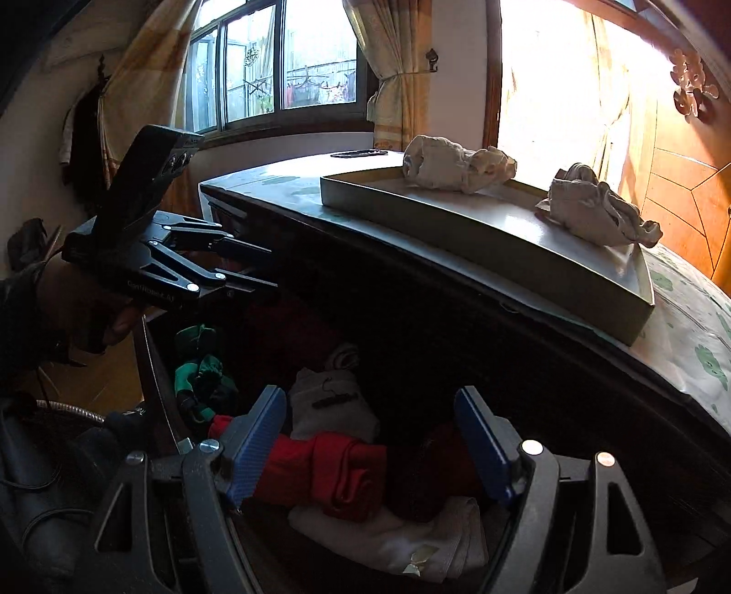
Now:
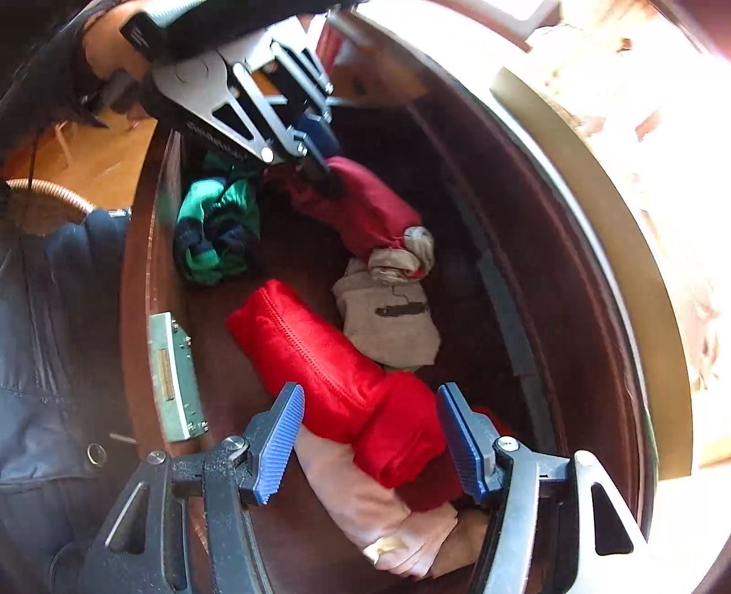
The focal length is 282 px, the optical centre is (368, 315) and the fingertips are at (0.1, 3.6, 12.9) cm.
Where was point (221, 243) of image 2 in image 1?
[212, 400]
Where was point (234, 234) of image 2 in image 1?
[217, 392]
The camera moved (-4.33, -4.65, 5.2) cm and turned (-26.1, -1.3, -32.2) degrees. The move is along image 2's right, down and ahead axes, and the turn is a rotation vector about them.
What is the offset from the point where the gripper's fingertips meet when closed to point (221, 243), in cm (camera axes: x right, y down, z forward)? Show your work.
Match in image 1: (212, 400)
Lens distortion: too large to triangulate
Depth by eye ≈ 17.0 cm
Right of the camera ≈ -10.1 cm
Down from the camera ≈ -4.9 cm
From the fingertips = (right, down, depth) − fingertips = (-10.1, -4.9, 17.0) − (0.1, 3.6, 12.9) = (-10.2, -8.5, 4.1) cm
Between the fingers? no
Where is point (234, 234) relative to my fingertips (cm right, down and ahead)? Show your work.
Match in image 1: (217, 392)
Lens distortion: too large to triangulate
Depth by eye ≈ 17.1 cm
Right of the camera ≈ -9.2 cm
Down from the camera ≈ -5.5 cm
From the fingertips = (right, down, depth) − fingertips = (-9.2, -5.5, 17.1) − (0.1, 3.6, 12.9) = (-9.3, -9.1, 4.2) cm
Between the fingers? no
